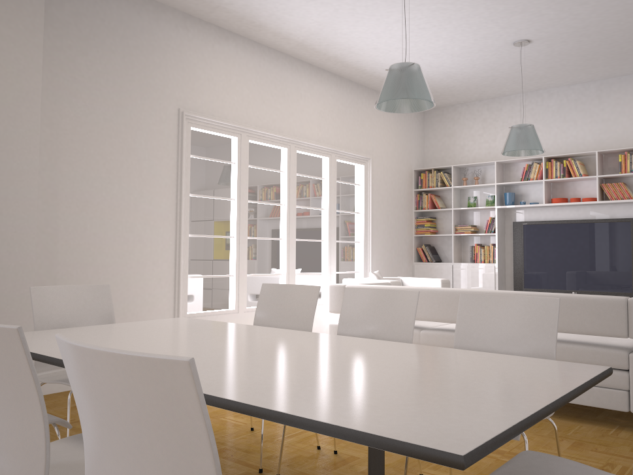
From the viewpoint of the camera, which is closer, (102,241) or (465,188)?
(102,241)

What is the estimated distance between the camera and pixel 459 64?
7164mm

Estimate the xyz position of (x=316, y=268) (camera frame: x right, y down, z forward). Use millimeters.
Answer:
(0, 393, 7290)

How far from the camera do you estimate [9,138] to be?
165 inches

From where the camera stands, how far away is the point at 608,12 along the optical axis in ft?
18.4

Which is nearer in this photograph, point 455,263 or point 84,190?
point 84,190

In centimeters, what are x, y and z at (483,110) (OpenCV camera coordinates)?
(254, -195, 881)

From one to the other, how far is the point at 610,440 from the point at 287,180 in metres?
4.32

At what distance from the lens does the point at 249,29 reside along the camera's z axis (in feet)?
19.9

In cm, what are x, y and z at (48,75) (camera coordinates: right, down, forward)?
(-215, -130, 460)

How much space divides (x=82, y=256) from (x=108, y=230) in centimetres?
33

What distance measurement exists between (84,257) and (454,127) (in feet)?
20.4

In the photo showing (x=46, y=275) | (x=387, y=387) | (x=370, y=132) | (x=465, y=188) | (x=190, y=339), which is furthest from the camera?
(x=465, y=188)

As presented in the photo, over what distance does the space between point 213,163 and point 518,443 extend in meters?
3.93

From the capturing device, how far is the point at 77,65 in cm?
479

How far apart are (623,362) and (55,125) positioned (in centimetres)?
451

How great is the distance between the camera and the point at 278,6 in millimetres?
5510

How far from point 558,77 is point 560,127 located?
748 millimetres

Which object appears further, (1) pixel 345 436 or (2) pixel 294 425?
(2) pixel 294 425

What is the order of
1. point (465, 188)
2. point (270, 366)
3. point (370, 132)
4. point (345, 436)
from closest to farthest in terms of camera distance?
point (345, 436)
point (270, 366)
point (370, 132)
point (465, 188)

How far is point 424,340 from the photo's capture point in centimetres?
466

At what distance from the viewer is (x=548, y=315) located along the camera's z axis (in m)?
2.59

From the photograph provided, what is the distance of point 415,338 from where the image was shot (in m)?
4.72
